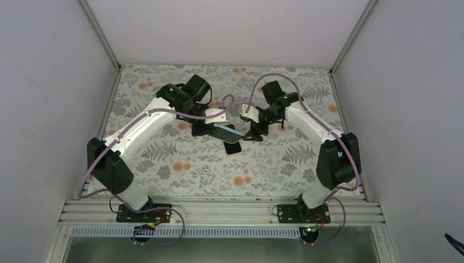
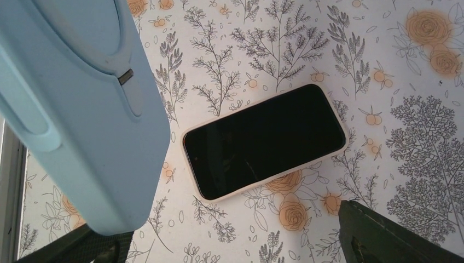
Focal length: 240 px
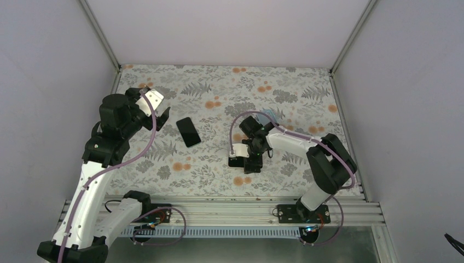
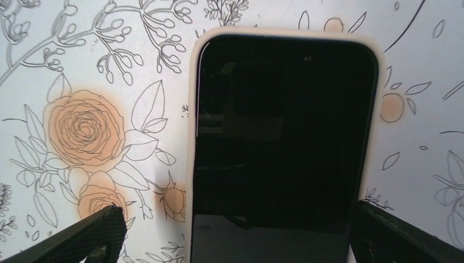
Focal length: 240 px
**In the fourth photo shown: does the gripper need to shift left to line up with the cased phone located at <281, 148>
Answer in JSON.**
{"value": false}

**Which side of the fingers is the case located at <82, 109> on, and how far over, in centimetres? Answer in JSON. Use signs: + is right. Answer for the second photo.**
{"right_cm": -4.1}

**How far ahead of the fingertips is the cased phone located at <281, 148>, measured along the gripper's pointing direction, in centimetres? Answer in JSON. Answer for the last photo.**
{"value_cm": 1.8}

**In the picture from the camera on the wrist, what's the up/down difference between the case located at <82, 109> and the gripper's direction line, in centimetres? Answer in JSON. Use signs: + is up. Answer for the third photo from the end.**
{"up_cm": 5.1}

